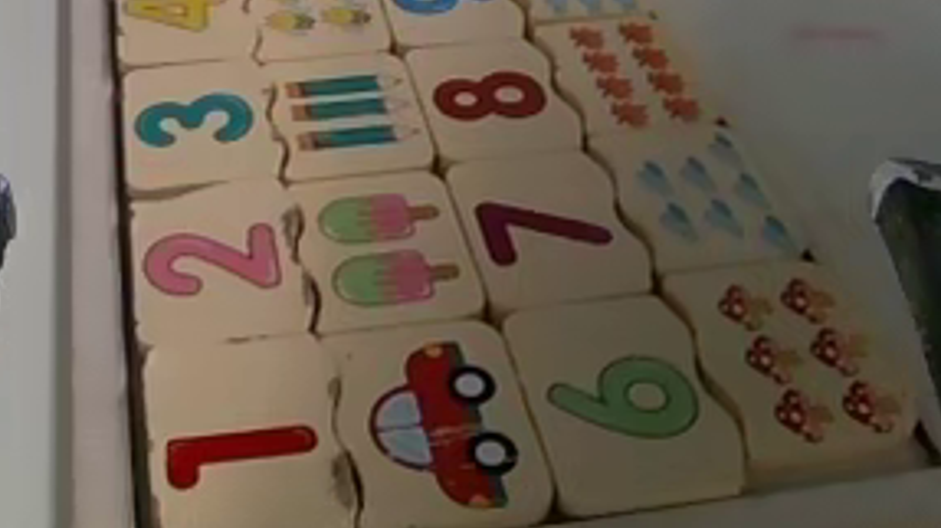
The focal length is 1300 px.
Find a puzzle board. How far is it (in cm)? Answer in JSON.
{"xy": [460, 319], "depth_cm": 20.2}
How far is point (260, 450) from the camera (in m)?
0.180
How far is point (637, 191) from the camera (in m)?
0.226
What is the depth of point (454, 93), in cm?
24.8
